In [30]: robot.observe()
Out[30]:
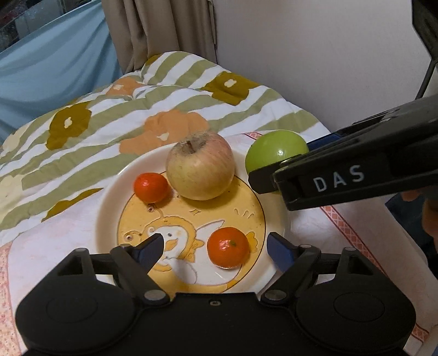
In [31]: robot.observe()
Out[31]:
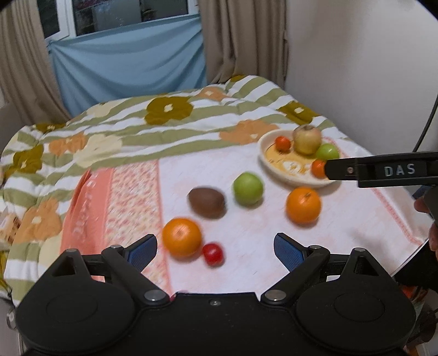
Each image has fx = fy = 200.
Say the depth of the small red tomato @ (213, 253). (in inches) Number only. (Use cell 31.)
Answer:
10.4
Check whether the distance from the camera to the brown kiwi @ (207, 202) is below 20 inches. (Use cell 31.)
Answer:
Yes.
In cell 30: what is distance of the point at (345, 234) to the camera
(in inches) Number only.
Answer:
7.7
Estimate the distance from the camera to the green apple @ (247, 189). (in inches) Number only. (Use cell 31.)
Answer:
12.8
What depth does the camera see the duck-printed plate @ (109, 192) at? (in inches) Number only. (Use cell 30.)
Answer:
8.3
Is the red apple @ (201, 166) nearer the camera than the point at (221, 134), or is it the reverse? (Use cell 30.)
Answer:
red apple @ (201, 166)
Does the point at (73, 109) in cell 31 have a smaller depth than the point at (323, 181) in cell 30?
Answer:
No.
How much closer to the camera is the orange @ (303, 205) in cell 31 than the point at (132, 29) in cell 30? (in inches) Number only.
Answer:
16.7
